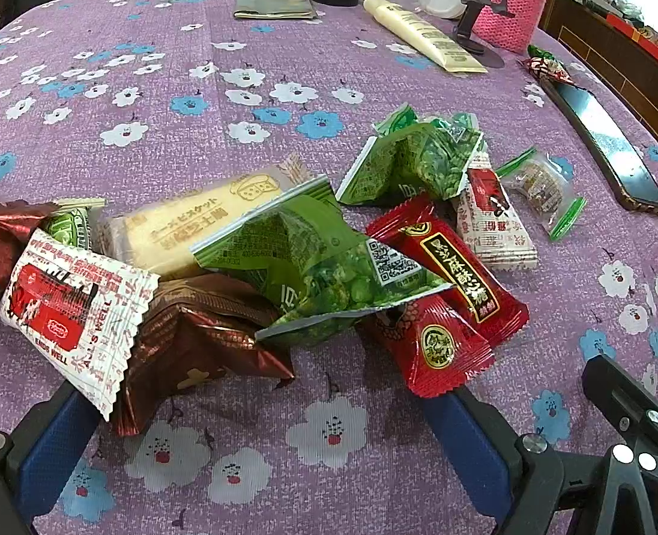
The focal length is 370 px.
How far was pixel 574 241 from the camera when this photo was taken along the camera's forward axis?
173 mm

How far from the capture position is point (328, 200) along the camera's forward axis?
0.404 ft

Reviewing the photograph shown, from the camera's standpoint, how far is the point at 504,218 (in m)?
0.147

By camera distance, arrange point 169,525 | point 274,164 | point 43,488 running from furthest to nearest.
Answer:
point 274,164
point 169,525
point 43,488

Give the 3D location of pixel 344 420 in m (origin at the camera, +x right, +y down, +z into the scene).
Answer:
(0.006, 0.047, 0.108)

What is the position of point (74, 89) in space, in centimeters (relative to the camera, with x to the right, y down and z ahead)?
(-17.3, -12.7, 19.0)

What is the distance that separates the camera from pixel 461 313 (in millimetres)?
118

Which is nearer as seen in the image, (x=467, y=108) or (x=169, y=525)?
(x=169, y=525)

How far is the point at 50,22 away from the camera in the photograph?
0.297 meters

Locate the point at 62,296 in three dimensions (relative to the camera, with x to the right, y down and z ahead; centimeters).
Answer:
(-7.0, 0.9, 7.9)

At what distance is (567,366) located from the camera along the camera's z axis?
128mm

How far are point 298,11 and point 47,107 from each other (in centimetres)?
25.1

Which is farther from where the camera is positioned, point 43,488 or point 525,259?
point 525,259

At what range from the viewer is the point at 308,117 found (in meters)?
0.191

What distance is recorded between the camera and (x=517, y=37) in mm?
318

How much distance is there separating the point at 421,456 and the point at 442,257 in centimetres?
6.8

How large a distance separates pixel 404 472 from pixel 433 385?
0.030 m

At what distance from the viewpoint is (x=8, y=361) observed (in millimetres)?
93

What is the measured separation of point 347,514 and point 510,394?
7.1cm

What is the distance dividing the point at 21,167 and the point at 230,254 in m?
0.156

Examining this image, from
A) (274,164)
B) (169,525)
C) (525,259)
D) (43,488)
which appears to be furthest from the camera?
(274,164)

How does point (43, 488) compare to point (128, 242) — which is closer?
point (43, 488)

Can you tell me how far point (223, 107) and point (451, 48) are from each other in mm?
211
